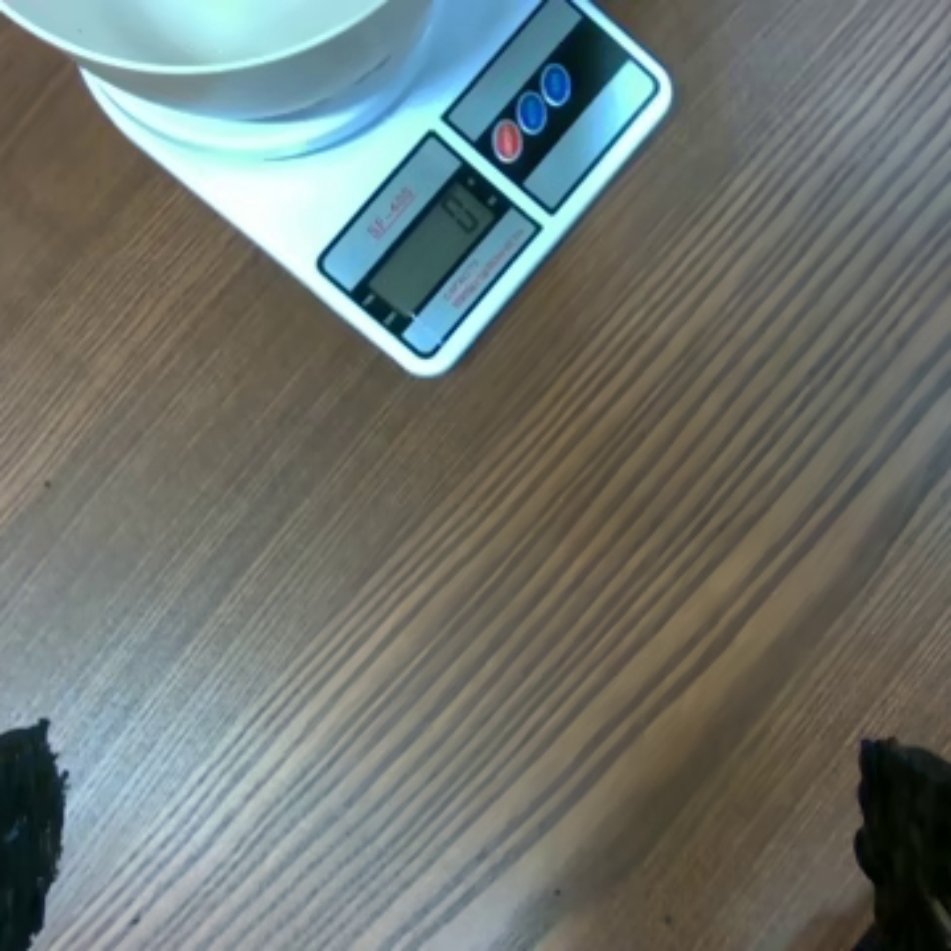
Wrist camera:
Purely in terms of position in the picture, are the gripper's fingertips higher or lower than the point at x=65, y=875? higher
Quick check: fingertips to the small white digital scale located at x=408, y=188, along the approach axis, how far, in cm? 26 centimeters
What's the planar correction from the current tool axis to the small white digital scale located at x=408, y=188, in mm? 26 millimeters to the left, 28 millimeters up
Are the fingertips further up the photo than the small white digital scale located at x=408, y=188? no
